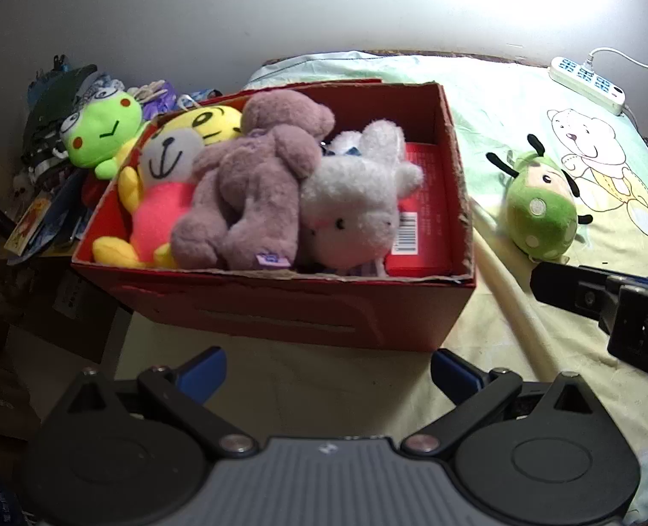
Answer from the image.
Query: Estimate the distance between the camera and pixel (x=211, y=284). I need it in centimetres. Number only.
Result: 17.5
Query: Find the depth of pixel (x=433, y=157). I need it in centimetres. Number only.
Result: 24.6
Query: how far is pixel (x=330, y=358) from pixel (x=433, y=157) in real life
I need it in centimetres. Number only.
Result: 19.2
Query: For the log: distance between pixel (x=413, y=7) and pixel (x=95, y=187) (centimetres)? Number only.
Result: 67.0
